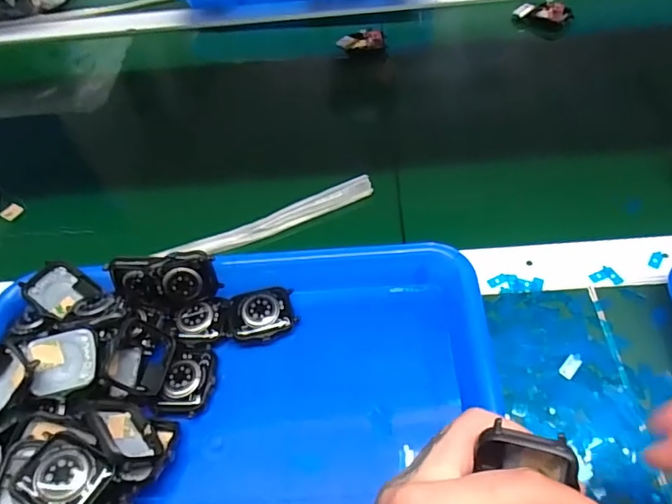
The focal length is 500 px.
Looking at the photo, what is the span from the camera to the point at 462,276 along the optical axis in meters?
0.331

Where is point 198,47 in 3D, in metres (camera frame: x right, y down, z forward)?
(-0.189, -0.283, 0.707)

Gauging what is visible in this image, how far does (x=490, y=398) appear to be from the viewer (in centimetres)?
28.0

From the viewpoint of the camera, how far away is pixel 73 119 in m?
2.128

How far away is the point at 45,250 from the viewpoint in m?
2.110

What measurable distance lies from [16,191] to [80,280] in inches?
76.54

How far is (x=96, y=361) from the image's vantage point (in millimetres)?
306

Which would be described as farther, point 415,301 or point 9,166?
point 9,166

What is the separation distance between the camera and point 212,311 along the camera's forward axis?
1.158 ft

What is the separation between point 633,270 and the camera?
0.349 metres

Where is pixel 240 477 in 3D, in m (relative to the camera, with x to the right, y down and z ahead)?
(-0.055, 0.131, 0.294)

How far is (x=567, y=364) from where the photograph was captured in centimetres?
31.2

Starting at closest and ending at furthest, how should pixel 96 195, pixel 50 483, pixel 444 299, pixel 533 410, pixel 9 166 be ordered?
pixel 50 483, pixel 533 410, pixel 444 299, pixel 9 166, pixel 96 195

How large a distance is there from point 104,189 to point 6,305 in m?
2.133

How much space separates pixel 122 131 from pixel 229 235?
85.66 inches

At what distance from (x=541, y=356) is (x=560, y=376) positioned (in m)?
0.017

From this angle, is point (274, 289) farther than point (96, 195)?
No

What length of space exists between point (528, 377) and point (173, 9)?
60.1cm

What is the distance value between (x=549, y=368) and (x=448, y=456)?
15.0 cm

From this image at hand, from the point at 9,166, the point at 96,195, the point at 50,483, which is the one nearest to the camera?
the point at 50,483

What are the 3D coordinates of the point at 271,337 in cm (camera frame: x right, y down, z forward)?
(-4.3, 5.7, 34.0)

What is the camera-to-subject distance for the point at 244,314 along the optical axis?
341 millimetres

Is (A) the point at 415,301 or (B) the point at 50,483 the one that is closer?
(B) the point at 50,483
